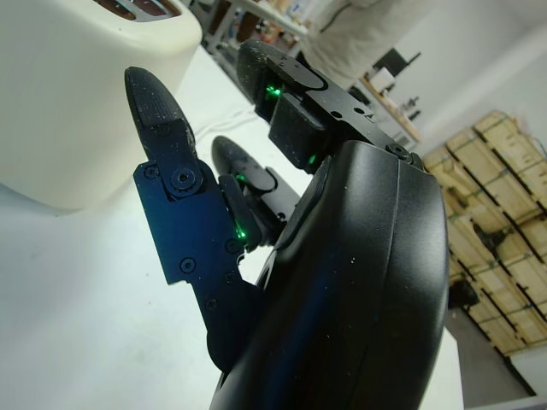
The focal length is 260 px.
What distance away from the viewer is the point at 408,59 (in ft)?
9.546

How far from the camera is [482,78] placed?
104.35 inches

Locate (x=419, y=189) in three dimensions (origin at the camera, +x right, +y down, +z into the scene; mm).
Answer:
(41, -3, 69)

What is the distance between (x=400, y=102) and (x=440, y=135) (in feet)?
1.955

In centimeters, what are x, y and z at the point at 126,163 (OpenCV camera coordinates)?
(-11.6, -3.2, 21.3)

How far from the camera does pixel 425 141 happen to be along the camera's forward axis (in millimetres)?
2926

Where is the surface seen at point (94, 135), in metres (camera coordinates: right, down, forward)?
(-0.106, -0.041, 0.159)

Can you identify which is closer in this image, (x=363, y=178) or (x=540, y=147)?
(x=363, y=178)

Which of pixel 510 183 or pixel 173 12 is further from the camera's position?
pixel 510 183

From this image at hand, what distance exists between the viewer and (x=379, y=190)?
0.065 metres

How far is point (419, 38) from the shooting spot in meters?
2.812

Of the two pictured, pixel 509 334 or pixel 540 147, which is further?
pixel 509 334

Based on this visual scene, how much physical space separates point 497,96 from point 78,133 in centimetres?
364.7

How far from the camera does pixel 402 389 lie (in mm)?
47

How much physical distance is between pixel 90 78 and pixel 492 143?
2991 mm

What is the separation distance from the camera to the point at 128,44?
0.127 metres

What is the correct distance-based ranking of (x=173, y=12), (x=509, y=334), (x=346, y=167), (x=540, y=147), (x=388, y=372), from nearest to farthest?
(x=388, y=372)
(x=346, y=167)
(x=173, y=12)
(x=540, y=147)
(x=509, y=334)

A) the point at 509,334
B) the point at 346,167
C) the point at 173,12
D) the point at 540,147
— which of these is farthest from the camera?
the point at 509,334

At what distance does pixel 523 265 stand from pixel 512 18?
243.3 cm

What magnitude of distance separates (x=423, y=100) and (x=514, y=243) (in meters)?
1.738

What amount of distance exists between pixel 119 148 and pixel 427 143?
3.403 meters

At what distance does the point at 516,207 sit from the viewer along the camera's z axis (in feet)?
7.425

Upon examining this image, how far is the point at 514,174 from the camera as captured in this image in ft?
7.238
